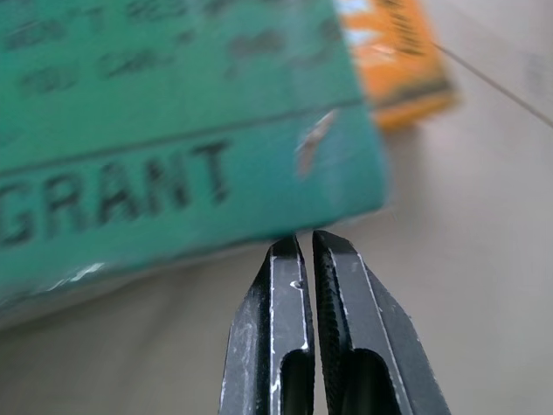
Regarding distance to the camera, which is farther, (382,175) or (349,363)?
(382,175)

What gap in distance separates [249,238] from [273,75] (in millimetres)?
44

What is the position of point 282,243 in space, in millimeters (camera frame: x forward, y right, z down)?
(84, 1, 9)

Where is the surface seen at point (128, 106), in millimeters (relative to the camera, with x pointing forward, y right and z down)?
(88, -38, -26)

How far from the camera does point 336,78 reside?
9.5cm

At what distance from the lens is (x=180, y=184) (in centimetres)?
8.5

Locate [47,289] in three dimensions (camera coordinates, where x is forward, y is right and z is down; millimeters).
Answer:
(80, -54, 19)

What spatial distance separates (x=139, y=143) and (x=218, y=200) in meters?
0.025

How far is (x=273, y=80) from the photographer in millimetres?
93

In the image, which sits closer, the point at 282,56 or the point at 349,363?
the point at 349,363

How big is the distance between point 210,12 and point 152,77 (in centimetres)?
2.5

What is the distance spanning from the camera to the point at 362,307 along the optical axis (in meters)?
0.067

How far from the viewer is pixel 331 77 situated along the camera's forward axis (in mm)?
95

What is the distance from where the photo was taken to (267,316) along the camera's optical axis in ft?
0.214

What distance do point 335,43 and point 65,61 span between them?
7.3 cm

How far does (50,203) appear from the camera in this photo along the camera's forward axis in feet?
0.267

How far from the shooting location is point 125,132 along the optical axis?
0.282 feet

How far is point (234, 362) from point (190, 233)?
0.033 meters

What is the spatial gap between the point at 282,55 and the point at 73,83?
5.5cm

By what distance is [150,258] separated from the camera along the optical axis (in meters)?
0.083
